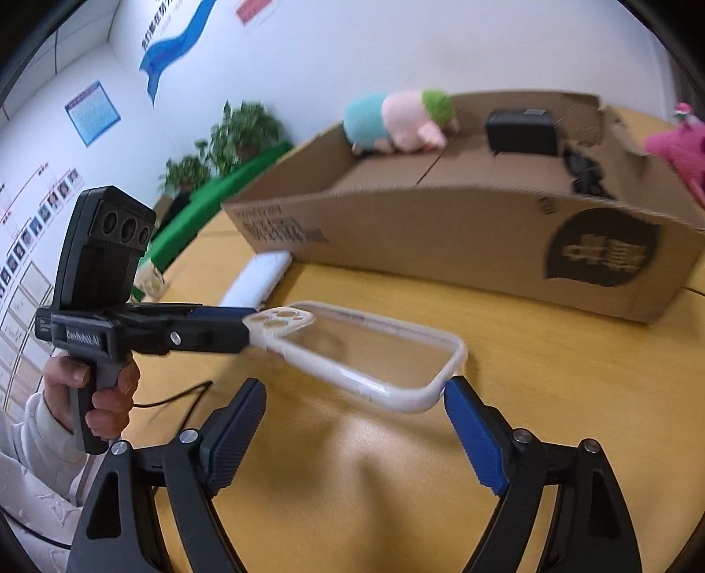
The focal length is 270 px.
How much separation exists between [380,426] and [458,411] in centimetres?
6.7

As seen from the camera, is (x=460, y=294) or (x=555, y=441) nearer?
(x=555, y=441)

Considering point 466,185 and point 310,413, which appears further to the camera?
point 310,413

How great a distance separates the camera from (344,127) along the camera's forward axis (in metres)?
0.404

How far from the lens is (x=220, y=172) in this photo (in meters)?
1.229

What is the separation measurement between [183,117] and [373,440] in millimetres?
2257

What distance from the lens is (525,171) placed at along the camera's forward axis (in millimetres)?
236

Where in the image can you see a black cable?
(175, 398)

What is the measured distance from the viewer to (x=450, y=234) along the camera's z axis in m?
0.149

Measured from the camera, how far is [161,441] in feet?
0.676

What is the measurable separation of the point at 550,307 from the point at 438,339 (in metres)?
0.082

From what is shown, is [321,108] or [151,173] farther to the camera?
[151,173]

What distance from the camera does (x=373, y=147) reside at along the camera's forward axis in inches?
15.38

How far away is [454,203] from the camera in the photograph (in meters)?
0.129

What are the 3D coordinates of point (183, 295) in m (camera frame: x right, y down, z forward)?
(-0.294, -0.015, 0.409)

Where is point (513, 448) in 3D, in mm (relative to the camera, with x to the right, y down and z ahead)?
(49, 44, 63)

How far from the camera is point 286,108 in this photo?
40.32 inches

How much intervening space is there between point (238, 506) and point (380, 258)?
217 millimetres
